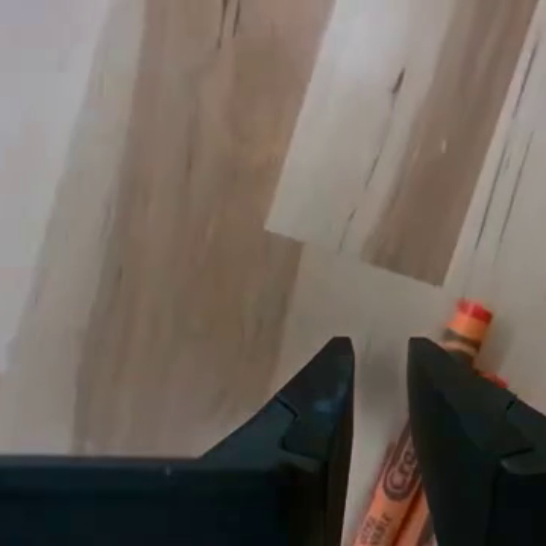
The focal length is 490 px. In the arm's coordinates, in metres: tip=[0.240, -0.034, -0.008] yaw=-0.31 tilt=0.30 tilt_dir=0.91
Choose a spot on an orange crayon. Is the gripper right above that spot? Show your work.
Orange crayon: at (458, 326)
Spot straight below the gripper: (378, 354)
Error right in the picture ~ 0.019 m
Error up in the picture ~ 0.007 m
Picture right, in the arm's axes = (cos(yaw), sin(yaw)) = (cos(-0.31), sin(-0.31)) = (0.952, -0.305)
Picture up, in the arm's axes = (-sin(yaw), cos(yaw)) = (0.305, 0.952)
Move = error right * picture right + error up * picture up = 0.019 * (0.952, -0.305) + 0.007 * (0.305, 0.952) = (0.020, 0.001) m
Target = tip + move = (0.240, -0.034) + (0.020, 0.001) = (0.260, -0.033) m
Distance to move = sqrt(0.020**2 + 0.001**2) = 0.02002 m
Lined up (within 0.02 m)? 0.02002 >= 0.02, so no
